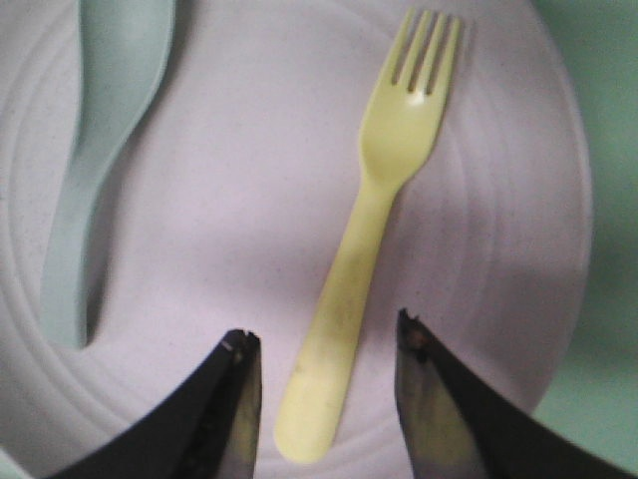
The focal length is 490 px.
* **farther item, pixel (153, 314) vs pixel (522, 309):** pixel (153, 314)
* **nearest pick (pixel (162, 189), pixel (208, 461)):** pixel (208, 461)
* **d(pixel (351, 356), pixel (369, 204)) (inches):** 2
